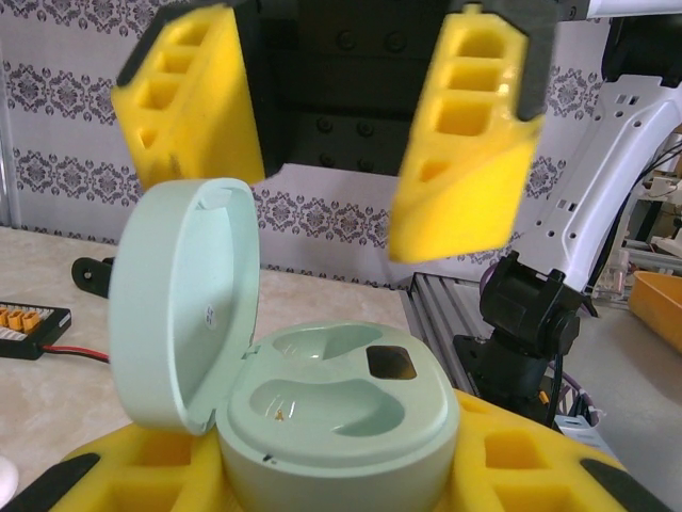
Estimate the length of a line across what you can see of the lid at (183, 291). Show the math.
Actual span ≈ 3.6 cm
Opposite edges: (183, 181), (183, 430)
Span in the image = 430 − 181 = 249 px
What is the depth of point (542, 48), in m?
0.094
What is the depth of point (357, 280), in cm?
76.2
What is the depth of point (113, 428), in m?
0.335
